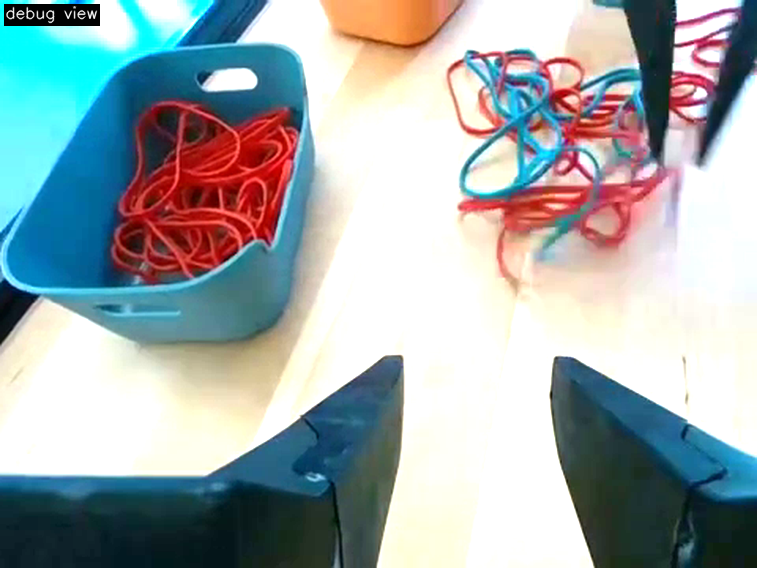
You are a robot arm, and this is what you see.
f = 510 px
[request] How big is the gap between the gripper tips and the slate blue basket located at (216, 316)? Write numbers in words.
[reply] One hundred thirty-nine millimetres
